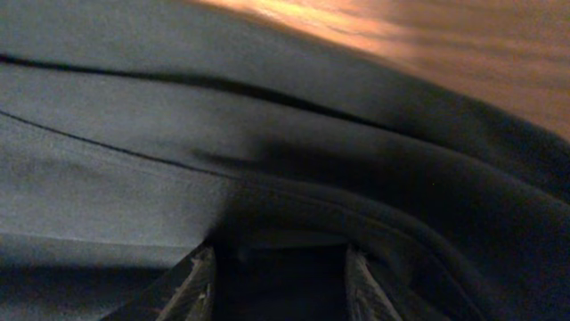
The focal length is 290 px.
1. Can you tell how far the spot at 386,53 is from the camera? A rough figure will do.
Approximately 0.09 m
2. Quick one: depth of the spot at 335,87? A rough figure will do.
Approximately 0.09 m
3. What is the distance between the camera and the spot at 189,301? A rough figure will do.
Approximately 0.07 m
